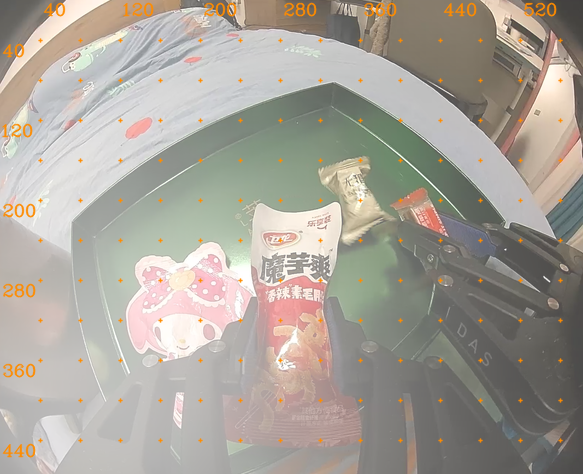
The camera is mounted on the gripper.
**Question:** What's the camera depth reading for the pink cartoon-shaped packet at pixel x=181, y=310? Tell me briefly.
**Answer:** Roughly 11.4 centimeters.

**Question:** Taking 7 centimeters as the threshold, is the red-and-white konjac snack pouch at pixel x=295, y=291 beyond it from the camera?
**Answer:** Yes

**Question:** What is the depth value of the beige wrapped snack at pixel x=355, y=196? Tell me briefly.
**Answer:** Around 13.6 centimeters.

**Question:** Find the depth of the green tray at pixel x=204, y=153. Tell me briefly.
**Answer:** Its depth is about 18.2 centimeters.

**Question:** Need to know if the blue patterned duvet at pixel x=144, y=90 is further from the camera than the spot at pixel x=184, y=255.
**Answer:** Yes

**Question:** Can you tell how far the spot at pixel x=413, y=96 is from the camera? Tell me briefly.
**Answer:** It's about 25.6 centimeters away.

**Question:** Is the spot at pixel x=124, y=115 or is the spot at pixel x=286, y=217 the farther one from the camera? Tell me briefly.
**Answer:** Looks like the spot at pixel x=124, y=115.

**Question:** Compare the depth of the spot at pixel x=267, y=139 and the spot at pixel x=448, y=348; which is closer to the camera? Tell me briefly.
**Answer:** The spot at pixel x=448, y=348.

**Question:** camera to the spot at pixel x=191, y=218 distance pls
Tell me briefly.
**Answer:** It's 15.7 centimeters away.

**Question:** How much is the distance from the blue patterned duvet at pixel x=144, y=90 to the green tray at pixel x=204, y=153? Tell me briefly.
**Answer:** approx 32.1 centimeters

